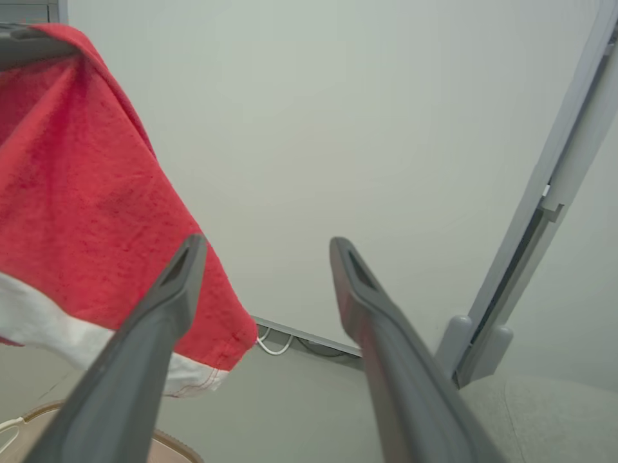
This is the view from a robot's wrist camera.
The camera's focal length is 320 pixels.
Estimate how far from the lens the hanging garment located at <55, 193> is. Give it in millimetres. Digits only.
133

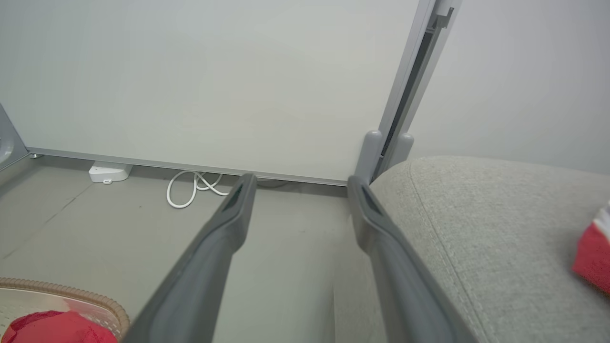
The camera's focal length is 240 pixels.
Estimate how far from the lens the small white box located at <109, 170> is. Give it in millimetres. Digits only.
651

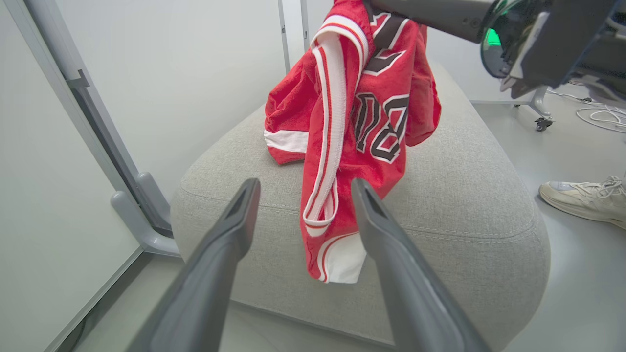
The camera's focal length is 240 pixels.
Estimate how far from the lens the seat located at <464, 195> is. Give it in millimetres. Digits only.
285

